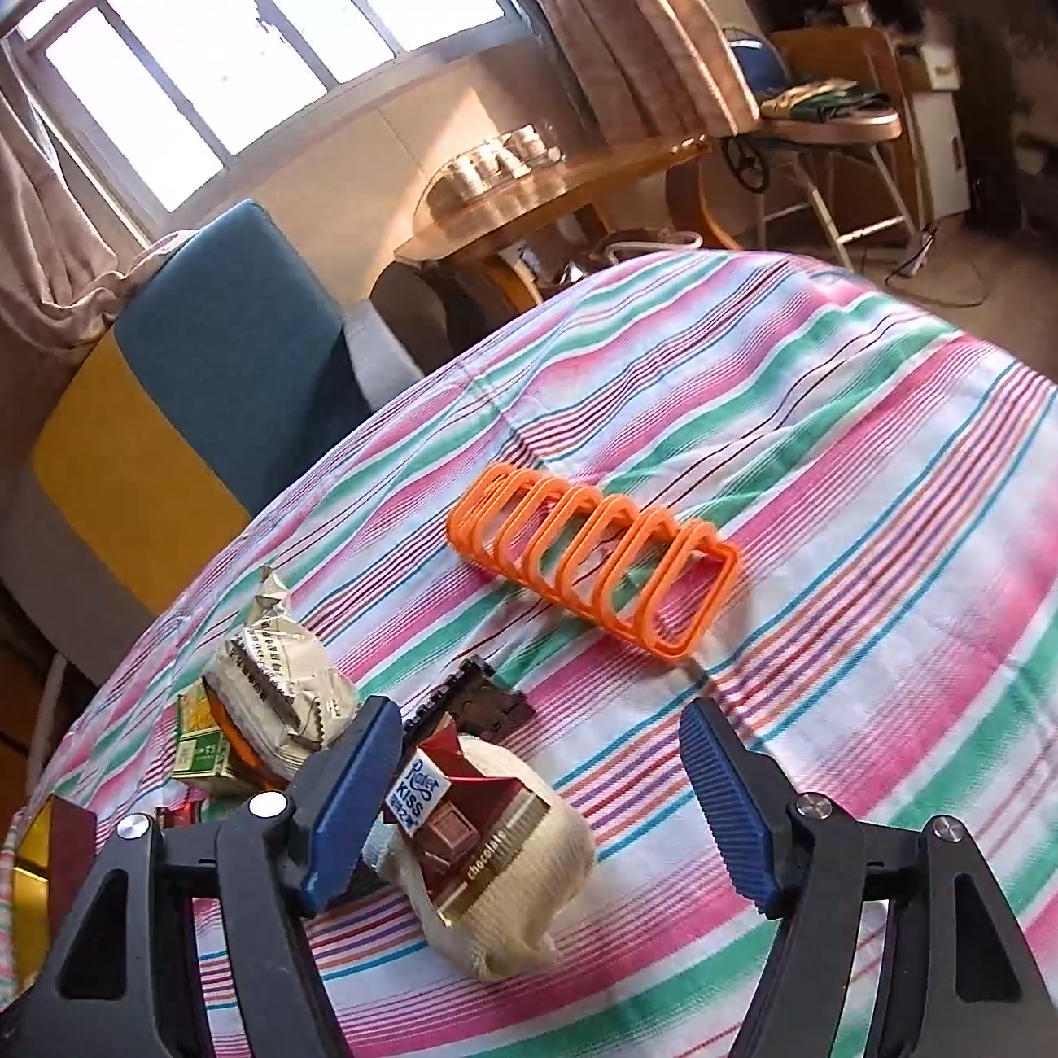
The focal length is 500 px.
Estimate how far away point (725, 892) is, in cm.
11.5
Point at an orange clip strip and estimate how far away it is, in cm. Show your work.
Position in the image: (542, 494)
Endpoints: (562, 605), (619, 494)
Span in pixels = sqrt((619 - 562)**2 + (605 - 494)**2) = 125 px
Physical span ~ 5.0 cm
Distance = focal length * physical span / span in pixels = 500 * 5.0 / 125 = 20.0 cm
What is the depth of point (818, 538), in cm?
16.5
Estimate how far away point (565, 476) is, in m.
0.246
